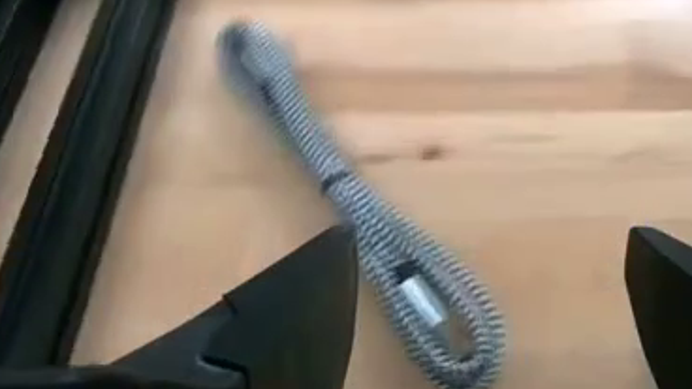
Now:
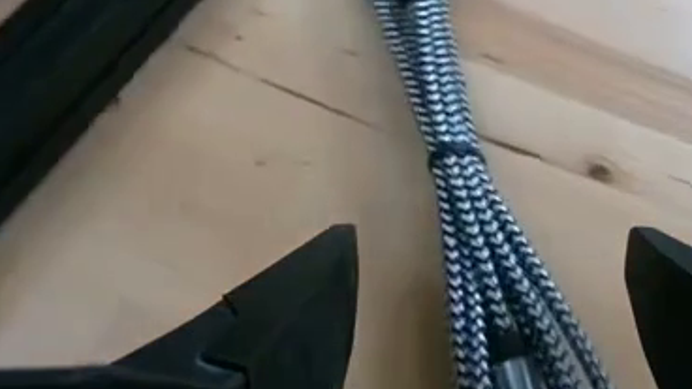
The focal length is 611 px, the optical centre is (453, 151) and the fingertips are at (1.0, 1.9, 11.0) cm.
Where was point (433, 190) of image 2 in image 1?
[332, 205]
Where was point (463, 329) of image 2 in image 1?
[374, 277]
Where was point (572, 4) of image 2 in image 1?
[385, 49]
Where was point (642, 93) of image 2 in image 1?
[448, 93]
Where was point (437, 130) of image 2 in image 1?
[321, 169]
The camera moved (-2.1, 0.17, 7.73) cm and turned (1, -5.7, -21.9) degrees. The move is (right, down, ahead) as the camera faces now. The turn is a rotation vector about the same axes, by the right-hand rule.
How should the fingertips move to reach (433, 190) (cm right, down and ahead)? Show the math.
In image 1: (332, 205)
Lens distortion: small
Corrected for the turn = (332, 205) rotated by (-1, 5.7, 21.9) degrees = (379, 178)
Disparity in x = 379 - 433 = -54 px
Pixels from centre = 379 - 453 = -74 px
Depth = (focal length * move right - pixels from centre * move ahead) / disparity = (611 * (-2.1) - (-74) * 7.73) / (-54) = (-1283.1 - (-572.02)) / (-54) = -711.08 / (-54) = 13.2 cm
Right of the camera = (x - centre x) * depth / focal length = (433 - 453) * 13.2 / 611 = -0.4 cm
Down from the camera = (y - centre y) * depth / focal length = (190 - 151) * 13.2 / 611 = 0.8 cm
From the fingertips = (right, down, depth) - fingertips = (-0.4, 0.8, 13.2) - (1.0, 1.9, 11.0) = (-1.4, -1.1, 2.2) cm
Between the fingers? no
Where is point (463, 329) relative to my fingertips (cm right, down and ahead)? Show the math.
In image 1: (374, 277)
Lens distortion: small
Corrected for the turn = (374, 277) rotated by (-1, 5.7, 21.9) degrees = (391, 260)
Disparity in x = 391 - 463 = -72 px
Pixels from centre = 391 - 453 = -62 px
Depth = (focal length * move right - pixels from centre * move ahead) / disparity = (611 * (-2.1) - (-62) * 7.73) / (-72) = (-1283.1 - (-479.26)) / (-72) = -803.84 / (-72) = 11.2 cm
Right of the camera = (x - centre x) * depth / focal length = (463 - 453) * 11.2 / 611 = 0.2 cm
Down from the camera = (y - centre y) * depth / focal length = (329 - 151) * 11.2 / 611 = 3.3 cm
From the fingertips = (right, down, depth) - fingertips = (0.2, 3.3, 11.2) - (1.0, 1.9, 11.0) = (-0.8, 1.4, 0.2) cm
Between the fingers? maybe
